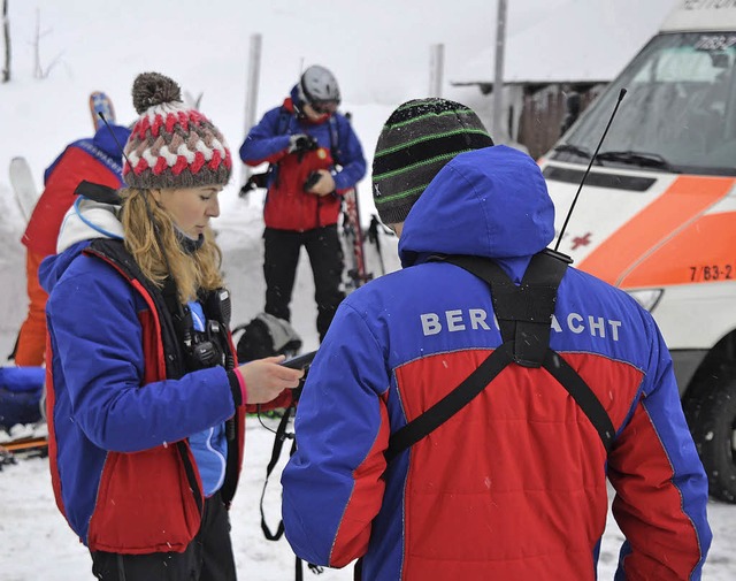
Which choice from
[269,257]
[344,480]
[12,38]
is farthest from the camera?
[12,38]

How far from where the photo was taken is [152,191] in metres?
2.52

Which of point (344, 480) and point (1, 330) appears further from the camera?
point (1, 330)

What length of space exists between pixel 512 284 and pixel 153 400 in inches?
35.4

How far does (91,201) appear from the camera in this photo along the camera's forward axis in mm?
2555

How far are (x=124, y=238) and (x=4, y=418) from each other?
10.5 ft

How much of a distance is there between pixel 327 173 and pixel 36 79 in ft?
43.9

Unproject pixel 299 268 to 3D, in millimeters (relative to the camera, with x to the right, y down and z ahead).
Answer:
(-623, -199, 8812)

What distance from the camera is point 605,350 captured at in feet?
5.83

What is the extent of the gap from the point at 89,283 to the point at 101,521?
0.56m

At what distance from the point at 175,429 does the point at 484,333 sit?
0.85 metres

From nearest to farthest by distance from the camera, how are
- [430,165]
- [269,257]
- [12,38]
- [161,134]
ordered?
1. [430,165]
2. [161,134]
3. [269,257]
4. [12,38]

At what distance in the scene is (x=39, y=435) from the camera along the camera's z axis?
553cm

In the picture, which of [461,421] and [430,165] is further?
[430,165]

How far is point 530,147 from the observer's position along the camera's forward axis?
12586 mm

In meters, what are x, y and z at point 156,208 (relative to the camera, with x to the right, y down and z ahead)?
(-0.55, -0.21, 2.50)

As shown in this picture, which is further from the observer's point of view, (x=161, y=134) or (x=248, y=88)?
(x=248, y=88)

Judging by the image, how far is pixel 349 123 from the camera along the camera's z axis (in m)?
6.86

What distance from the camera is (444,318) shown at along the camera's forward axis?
1.71 meters

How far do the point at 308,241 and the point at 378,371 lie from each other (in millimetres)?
5146

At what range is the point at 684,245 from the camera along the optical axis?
14.4ft

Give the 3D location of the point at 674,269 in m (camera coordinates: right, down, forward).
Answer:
(1.38, -0.09, 4.35)

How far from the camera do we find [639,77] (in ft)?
18.0
